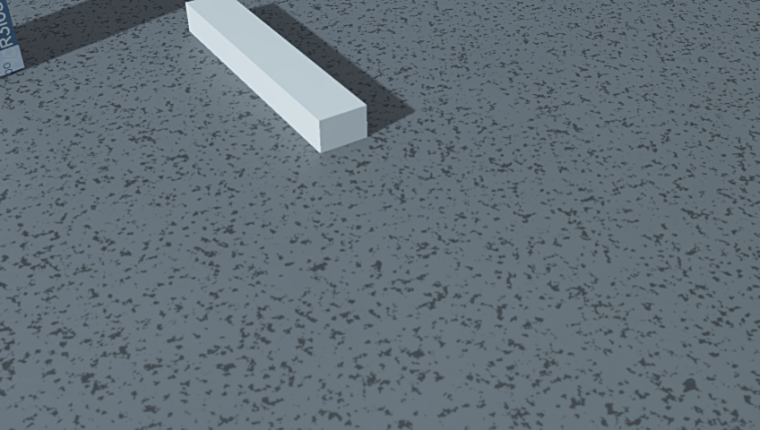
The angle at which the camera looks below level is 37°.
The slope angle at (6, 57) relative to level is 90°.
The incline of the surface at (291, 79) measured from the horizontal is 0°.
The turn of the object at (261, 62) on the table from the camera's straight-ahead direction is 32°.
